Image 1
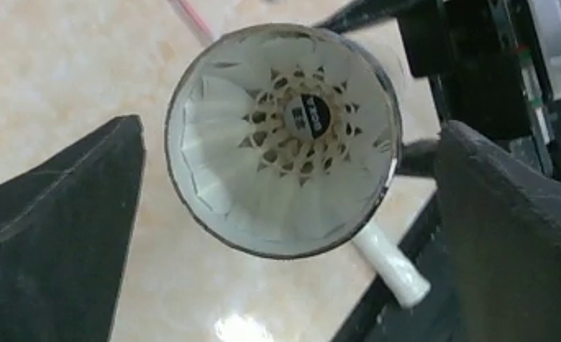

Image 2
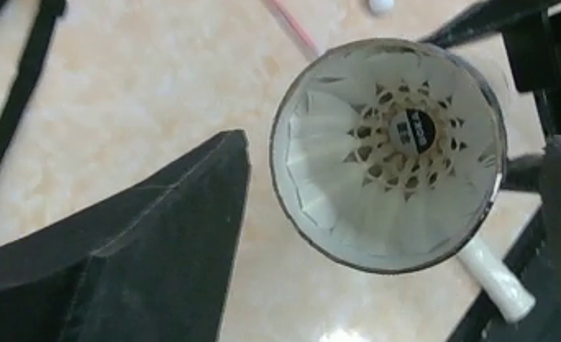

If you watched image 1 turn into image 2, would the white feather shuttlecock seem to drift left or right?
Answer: Right
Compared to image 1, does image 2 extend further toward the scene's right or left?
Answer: Left
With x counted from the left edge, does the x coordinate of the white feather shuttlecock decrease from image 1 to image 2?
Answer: No
